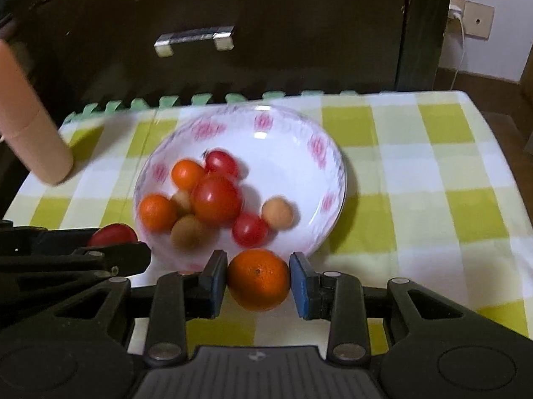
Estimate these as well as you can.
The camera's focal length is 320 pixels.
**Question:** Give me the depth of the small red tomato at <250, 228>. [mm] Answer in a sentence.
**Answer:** The small red tomato at <250, 228> lies at roughly 238 millimeters from the camera.

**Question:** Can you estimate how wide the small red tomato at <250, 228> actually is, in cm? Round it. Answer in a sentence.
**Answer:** The small red tomato at <250, 228> is approximately 3 centimeters in width.

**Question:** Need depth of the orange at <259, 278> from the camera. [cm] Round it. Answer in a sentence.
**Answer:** From the viewpoint of this photo, the orange at <259, 278> is 13 centimeters away.

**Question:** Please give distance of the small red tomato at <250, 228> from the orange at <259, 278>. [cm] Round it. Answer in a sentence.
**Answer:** distance from the small red tomato at <250, 228> to the orange at <259, 278> is roughly 11 centimeters

